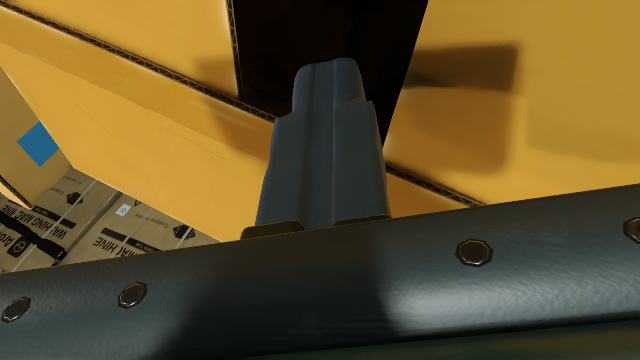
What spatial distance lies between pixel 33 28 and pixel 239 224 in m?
0.158

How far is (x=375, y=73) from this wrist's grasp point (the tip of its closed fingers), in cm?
20.9

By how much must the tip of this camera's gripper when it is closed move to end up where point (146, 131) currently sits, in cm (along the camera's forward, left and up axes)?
(10.4, 10.3, -0.3)

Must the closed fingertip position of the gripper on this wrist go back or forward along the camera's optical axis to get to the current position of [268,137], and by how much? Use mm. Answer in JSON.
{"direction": "forward", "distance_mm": 51}

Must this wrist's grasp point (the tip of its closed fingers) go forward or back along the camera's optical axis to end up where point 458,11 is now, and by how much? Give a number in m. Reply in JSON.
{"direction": "back", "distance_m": 0.030}

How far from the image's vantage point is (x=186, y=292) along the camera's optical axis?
6.6 centimetres

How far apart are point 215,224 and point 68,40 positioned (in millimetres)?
152

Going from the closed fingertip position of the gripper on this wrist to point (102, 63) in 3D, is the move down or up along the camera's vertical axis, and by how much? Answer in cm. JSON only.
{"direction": "up", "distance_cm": 2.6}

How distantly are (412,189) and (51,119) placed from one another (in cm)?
26.1

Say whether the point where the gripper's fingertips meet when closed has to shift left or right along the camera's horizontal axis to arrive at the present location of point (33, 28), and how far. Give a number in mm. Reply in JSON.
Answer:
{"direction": "left", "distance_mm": 146}

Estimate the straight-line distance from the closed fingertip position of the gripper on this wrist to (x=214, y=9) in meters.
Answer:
0.053

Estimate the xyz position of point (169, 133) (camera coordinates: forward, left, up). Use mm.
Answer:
(242, 82, 25)

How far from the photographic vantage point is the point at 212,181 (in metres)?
0.265

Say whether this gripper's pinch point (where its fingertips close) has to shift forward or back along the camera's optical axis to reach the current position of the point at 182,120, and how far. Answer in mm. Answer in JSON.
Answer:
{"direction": "forward", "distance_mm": 75}

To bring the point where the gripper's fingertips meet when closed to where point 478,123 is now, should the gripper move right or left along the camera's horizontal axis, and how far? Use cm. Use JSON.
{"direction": "right", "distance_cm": 4.8}

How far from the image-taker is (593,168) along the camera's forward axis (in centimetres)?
13.8

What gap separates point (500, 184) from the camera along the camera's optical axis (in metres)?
0.163

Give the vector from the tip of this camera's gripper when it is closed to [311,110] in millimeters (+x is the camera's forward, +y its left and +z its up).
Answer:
(-29, 6, -12)

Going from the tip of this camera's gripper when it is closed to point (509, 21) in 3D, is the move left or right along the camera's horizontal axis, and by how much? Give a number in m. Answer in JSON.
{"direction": "right", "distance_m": 0.045}

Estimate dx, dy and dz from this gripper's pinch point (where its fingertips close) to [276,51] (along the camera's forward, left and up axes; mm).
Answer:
(224, 40, 77)
